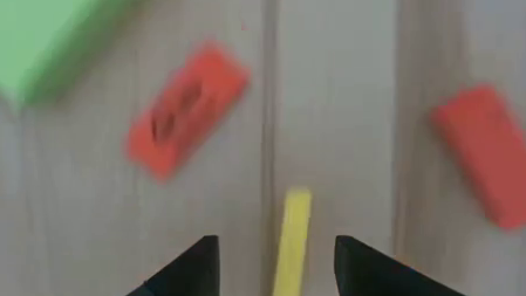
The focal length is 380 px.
Q1. If someone who confuses left with right were asked to point at the object on the right here, which would they point at, the orange eraser seen at column 484, row 137 or the yellow pencil seen at column 292, row 249?
A1. The yellow pencil.

Q2. From the camera's view, the space between the yellow pencil seen at column 292, row 249 and the orange eraser seen at column 484, row 137 lies on which side of the yellow pencil seen at column 292, row 249, left or right?
A2. Right.

Q3. Ranking the objects by how close they appear to the image's bottom edge, closest first, does the orange eraser seen at column 484, row 137 rank above the yellow pencil seen at column 292, row 249?
A3. No.

